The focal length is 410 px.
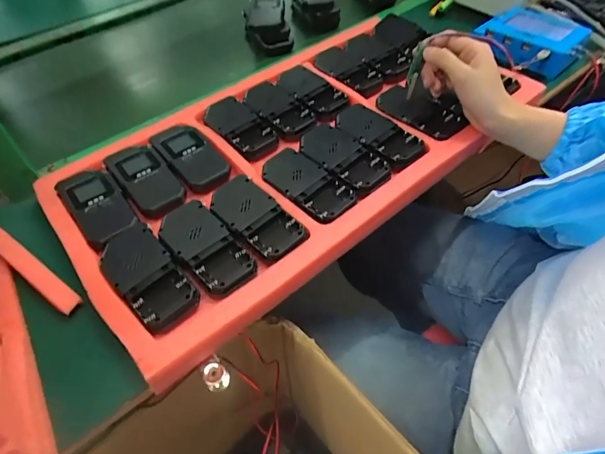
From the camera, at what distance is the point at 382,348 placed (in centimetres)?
58.0

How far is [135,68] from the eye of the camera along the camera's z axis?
0.87 metres

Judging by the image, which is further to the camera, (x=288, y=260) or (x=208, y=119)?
(x=208, y=119)

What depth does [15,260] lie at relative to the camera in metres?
0.41

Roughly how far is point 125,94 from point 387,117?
726 mm

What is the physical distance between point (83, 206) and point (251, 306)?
0.22 metres

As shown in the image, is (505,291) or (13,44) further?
(13,44)

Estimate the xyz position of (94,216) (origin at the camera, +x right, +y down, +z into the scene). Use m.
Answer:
(-0.219, -0.012, 0.425)

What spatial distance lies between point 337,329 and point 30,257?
408mm

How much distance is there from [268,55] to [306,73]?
144mm

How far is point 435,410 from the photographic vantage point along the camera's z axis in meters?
0.50

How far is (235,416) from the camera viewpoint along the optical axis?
1.785 ft

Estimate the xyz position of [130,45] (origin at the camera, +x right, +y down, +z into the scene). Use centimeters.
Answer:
(-34.6, -36.6, 81.0)

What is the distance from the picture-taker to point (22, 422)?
288 millimetres

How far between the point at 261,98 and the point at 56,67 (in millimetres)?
601

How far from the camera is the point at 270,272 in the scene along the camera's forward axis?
0.38 m

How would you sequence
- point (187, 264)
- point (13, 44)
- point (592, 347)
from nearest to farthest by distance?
point (592, 347)
point (187, 264)
point (13, 44)

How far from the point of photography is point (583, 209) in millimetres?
313

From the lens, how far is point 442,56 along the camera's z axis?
1.468ft

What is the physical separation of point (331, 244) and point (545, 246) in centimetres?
31.8

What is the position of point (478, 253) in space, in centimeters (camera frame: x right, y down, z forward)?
(24.8, 3.7, 58.1)

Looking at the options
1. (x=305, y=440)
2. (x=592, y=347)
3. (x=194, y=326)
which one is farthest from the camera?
(x=305, y=440)
